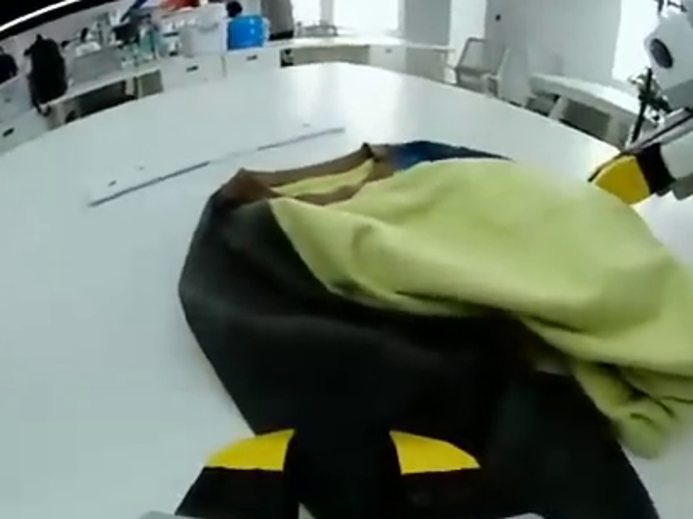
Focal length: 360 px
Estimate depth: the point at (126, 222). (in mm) 241
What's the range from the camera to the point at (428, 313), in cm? 14.9
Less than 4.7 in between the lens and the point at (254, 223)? no
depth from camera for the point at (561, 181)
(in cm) 17.1
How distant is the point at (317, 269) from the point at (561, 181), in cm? 14.1
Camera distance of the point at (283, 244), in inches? 7.2
